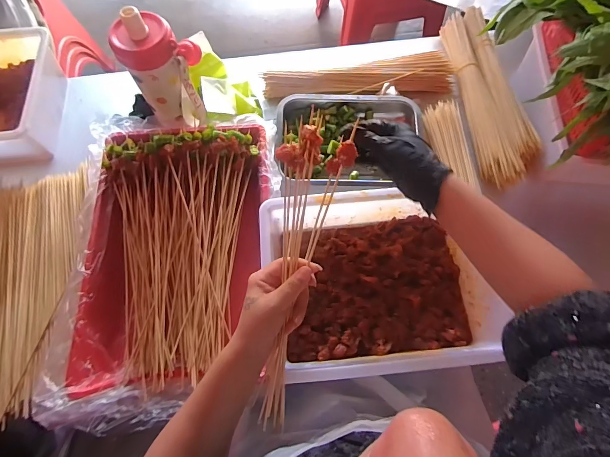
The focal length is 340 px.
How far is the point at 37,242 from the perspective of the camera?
1.779ft

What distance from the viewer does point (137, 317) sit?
468 mm

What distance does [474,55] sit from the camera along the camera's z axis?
2.173 ft

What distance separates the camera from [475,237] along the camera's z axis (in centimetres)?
37.5

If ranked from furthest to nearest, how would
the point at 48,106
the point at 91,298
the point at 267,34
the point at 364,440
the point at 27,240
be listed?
the point at 267,34
the point at 48,106
the point at 27,240
the point at 91,298
the point at 364,440

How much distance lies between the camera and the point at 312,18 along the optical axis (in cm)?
158.7

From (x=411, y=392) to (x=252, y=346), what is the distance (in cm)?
29.8

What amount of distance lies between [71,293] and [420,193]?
47.5cm

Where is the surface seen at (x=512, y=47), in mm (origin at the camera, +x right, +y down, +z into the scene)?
(428, -373, 702)

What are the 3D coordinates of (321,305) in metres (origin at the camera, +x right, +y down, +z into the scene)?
(0.024, 0.113, 0.501)

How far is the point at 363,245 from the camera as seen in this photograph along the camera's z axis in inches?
20.93

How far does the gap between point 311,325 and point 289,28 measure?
59.20 inches

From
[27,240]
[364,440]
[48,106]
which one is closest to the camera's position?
[364,440]

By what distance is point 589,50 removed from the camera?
0.399 meters

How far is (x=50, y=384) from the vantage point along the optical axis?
0.409 m

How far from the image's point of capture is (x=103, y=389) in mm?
429

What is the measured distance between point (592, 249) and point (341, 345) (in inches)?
19.34

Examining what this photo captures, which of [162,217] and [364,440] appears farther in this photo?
[162,217]

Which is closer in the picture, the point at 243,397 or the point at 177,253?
the point at 243,397

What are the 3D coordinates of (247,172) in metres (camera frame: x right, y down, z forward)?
(-0.091, -0.089, 0.540)

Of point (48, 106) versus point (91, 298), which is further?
point (48, 106)

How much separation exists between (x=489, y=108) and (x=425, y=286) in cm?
36.2

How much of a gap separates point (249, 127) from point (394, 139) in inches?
10.14
